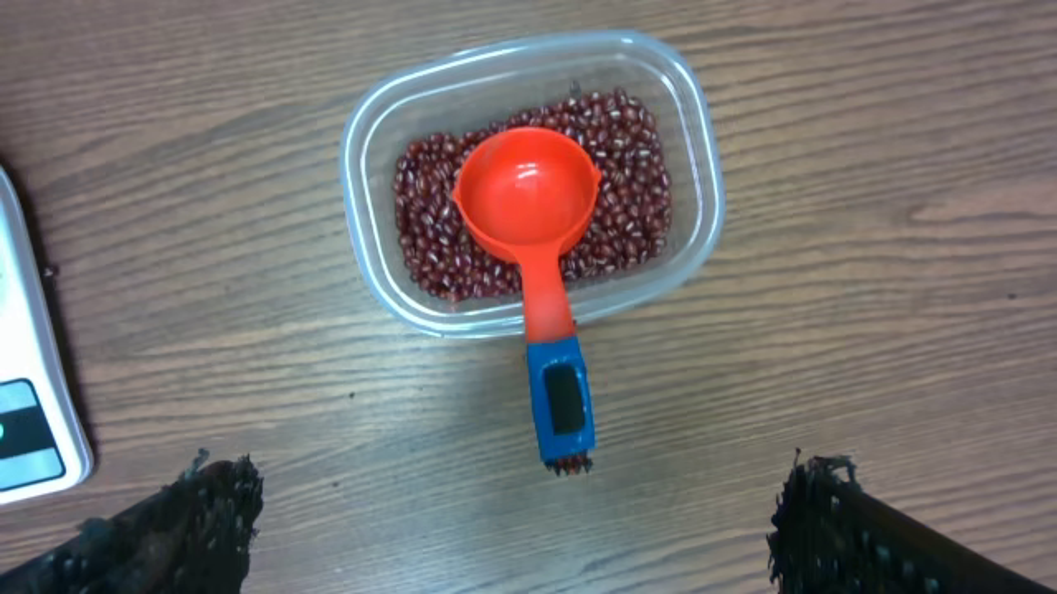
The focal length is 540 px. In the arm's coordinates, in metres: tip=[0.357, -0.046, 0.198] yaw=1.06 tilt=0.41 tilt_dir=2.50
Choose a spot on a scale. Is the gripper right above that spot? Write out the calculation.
Scale: pixel (45, 454)
Going straight down, the gripper lands at: (503, 348)
Gap right in the image ~ -0.237 m
Gap up in the image ~ -0.055 m
Image right, in the arm's axes = (cos(yaw), sin(yaw)) = (cos(1.06), sin(1.06)) = (0.489, 0.872)
Image up, in the arm's axes = (-sin(yaw), cos(yaw)) = (-0.872, 0.489)
Move = gap right * image right + gap up * image up = -0.237 * (0.489, 0.872) + (-0.055) * (-0.872, 0.489) = (-0.068, -0.234) m
Target = tip + move = (0.357, -0.046) + (-0.068, -0.234) = (0.289, -0.280) m
Distance to move = sqrt((-0.068)**2 + (-0.234)**2) = 0.244 m
Lined up (within 0.02 m)? 0.244 >= 0.02, so no
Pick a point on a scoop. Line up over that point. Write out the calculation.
Scoop: pixel (526, 183)
Going straight down, the gripper lands at: (503, 348)
Gap right in the image ~ 0.009 m
Gap up in the image ~ 0.086 m
Image right, in the arm's axes = (cos(yaw), sin(yaw)) = (cos(1.06), sin(1.06)) = (0.489, 0.872)
Image up, in the arm's axes = (-sin(yaw), cos(yaw)) = (-0.872, 0.489)
Move = gap right * image right + gap up * image up = 0.009 * (0.489, 0.872) + 0.086 * (-0.872, 0.489) = (-0.071, 0.050) m
Target = tip + move = (0.357, -0.046) + (-0.071, 0.050) = (0.286, 0.004) m
Distance to move = sqrt((-0.071)**2 + 0.050**2) = 0.087 m
Already lined up (within 0.02 m)? 0.087 >= 0.02, so no
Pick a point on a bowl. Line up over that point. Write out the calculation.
Bowl: pixel (464, 91)
Going straight down, the gripper lands at: (503, 348)
Gap right in the image ~ -0.020 m
Gap up in the image ~ 0.122 m
Image right, in the arm's axes = (cos(yaw), sin(yaw)) = (cos(1.06), sin(1.06)) = (0.489, 0.872)
Image up, in the arm's axes = (-sin(yaw), cos(yaw)) = (-0.872, 0.489)
Move = gap right * image right + gap up * image up = -0.020 * (0.489, 0.872) + 0.122 * (-0.872, 0.489) = (-0.116, 0.042) m
Target = tip + move = (0.357, -0.046) + (-0.116, 0.042) = (0.241, -0.004) m
Distance to move = sqrt((-0.116)**2 + 0.042**2) = 0.123 m
Already lined up (within 0.02 m)? 0.123 >= 0.02, so no
